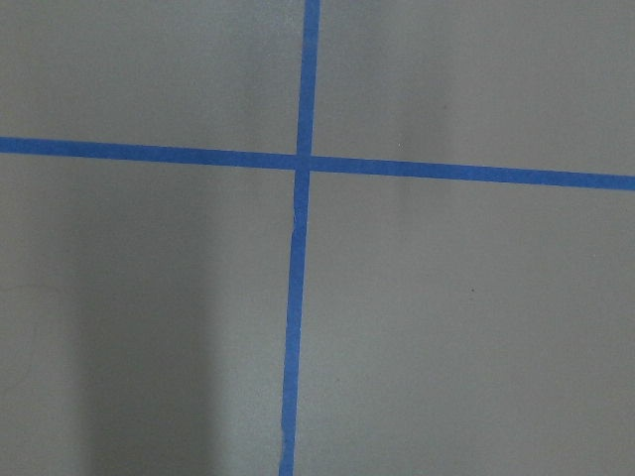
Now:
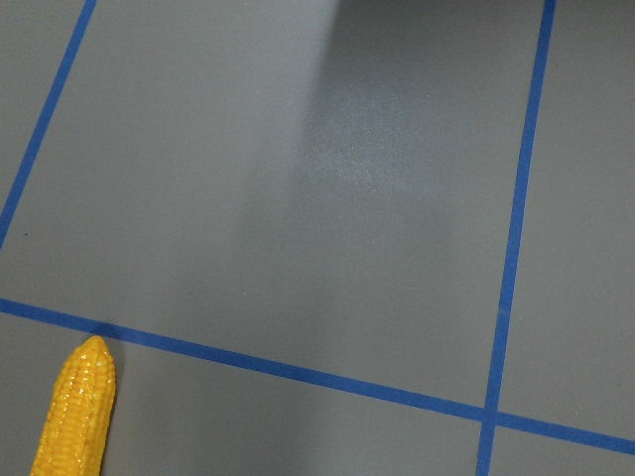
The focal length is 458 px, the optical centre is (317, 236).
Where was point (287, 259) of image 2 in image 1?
[36, 13]
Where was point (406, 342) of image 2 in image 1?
[198, 94]
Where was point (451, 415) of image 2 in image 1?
[260, 167]
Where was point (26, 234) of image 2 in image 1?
out of view
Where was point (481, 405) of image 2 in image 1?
[292, 151]
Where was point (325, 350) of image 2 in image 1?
[105, 117]
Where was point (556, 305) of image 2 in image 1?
[369, 27]
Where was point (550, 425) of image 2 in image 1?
[369, 162]
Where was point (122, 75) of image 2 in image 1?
out of view
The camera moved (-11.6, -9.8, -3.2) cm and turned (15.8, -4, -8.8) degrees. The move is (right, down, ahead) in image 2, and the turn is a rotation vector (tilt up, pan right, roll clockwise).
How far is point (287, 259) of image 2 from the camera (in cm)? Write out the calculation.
Match in image 1: (36, 13)
Lens distortion: small
Without the rotation = (36, 13) rotated by (-15.8, 4, 8.8) degrees = (125, 127)
Shift in x = 125 − 287 = -162 px
Pixels from centre = 125 − 317 = -192 px
Depth = (focal length × move right − pixels from centre × move ahead) ÷ shift = (458 × (-11.6) − (-192) × (-3.2)) ÷ (-162) = (-5312.8 − 614.4) ÷ (-162) = -5927.2 ÷ (-162) = 36.6 cm
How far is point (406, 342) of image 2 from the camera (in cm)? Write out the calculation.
Match in image 1: (198, 94)
Lens distortion: small
Without the rotation = (198, 94) rotated by (-15.8, 4, 8.8) degrees = (249, 212)
Shift in x = 249 − 406 = -157 px
Pixels from centre = 249 − 317 = -68 px
Depth = (focal length × move right − pixels from centre × move ahead) ÷ shift = (458 × (-11.6) − (-68) × (-3.2)) ÷ (-157) = (-5312.8 − 217.6) ÷ (-157) = -5530.4 ÷ (-157) = 35.2 cm
